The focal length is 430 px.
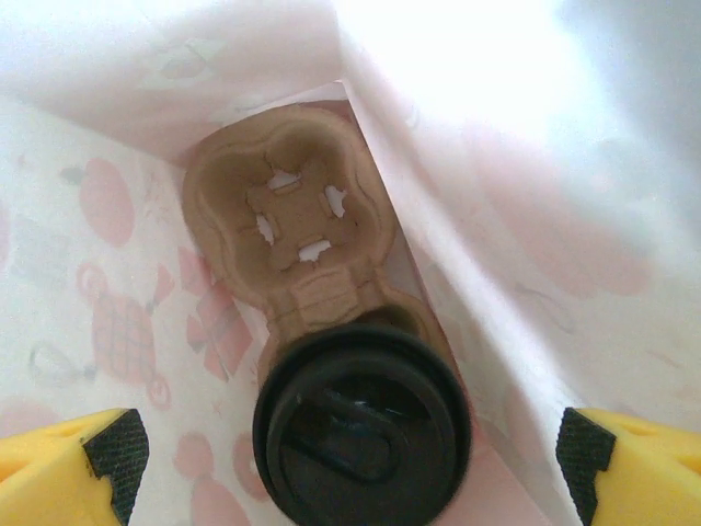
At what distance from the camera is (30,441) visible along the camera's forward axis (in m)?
0.07

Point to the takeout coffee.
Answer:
(362,430)

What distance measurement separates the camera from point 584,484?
84 millimetres

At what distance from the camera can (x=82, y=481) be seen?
2.88 inches

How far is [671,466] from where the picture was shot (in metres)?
0.07

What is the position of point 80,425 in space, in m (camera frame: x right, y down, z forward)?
(-0.052, 0.030, 0.081)

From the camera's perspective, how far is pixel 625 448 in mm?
72

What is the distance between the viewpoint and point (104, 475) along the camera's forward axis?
0.260 ft

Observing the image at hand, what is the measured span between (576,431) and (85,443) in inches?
3.65

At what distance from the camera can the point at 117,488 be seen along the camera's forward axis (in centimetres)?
8.3

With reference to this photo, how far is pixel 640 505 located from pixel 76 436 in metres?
0.10

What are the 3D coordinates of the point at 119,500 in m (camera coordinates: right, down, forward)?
(-0.046, 0.046, 0.084)

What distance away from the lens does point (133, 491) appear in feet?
0.29
